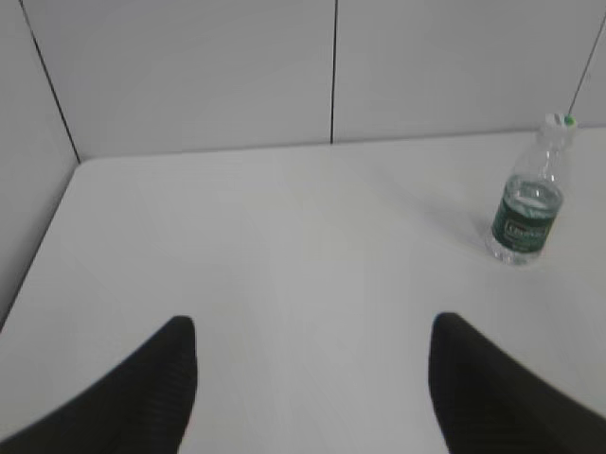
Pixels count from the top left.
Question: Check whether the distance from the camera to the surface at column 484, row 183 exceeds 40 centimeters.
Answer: yep

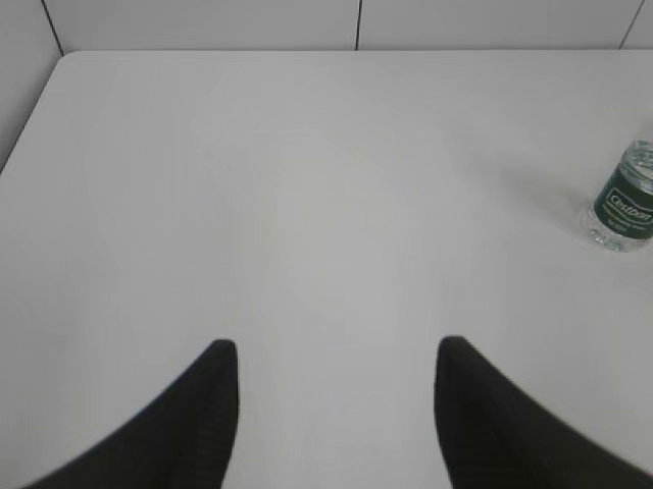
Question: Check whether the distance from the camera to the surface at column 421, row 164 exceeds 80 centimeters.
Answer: nope

